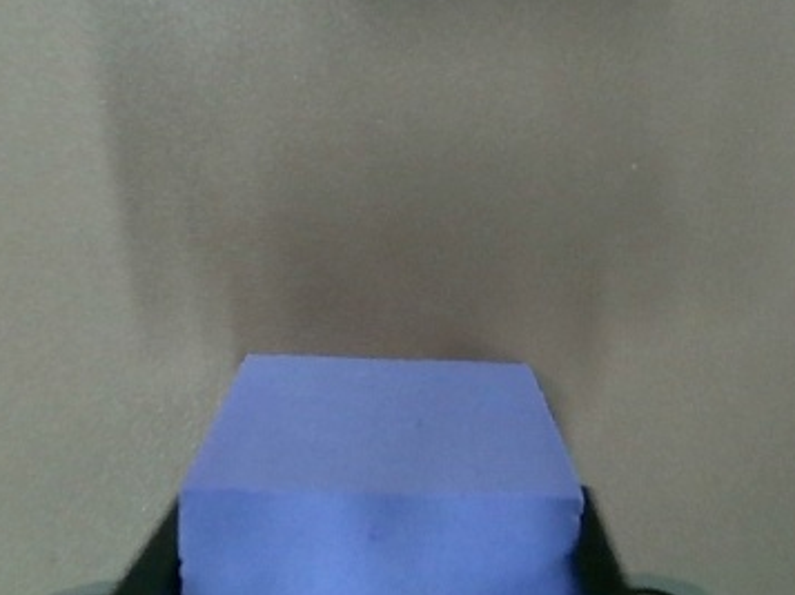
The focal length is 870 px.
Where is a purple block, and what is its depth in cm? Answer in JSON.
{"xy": [379, 509], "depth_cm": 12.3}
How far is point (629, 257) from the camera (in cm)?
18.2
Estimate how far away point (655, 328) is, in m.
0.185
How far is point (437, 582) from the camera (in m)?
0.124
